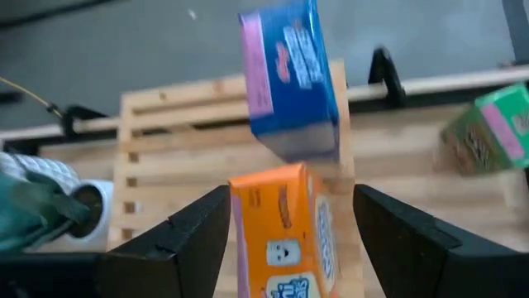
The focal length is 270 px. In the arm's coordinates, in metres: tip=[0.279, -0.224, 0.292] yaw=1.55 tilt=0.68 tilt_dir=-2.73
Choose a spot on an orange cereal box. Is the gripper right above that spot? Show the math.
Orange cereal box: pixel (284, 223)
Spot straight below the gripper: (295, 194)
Gap right in the image ≈ -0.005 m
Gap up in the image ≈ -0.012 m
Image right, in the arm's axes = (cos(yaw), sin(yaw)) = (cos(1.55), sin(1.55)) = (0.021, 1.000)
Image up, in the arm's axes = (-sin(yaw), cos(yaw)) = (-1.000, 0.021)
Move = gap right × image right + gap up × image up = -0.005 × (0.021, 1.000) + (-0.012) × (-1.000, 0.021) = (0.012, -0.005) m
Goal = tip + move = (0.279, -0.224) + (0.012, -0.005) = (0.291, -0.229) m
Length of the move = √(0.012² + (-0.005)²) = 0.013 m
Lined up (within 0.02 m)? 0.013 < 0.02, so yes
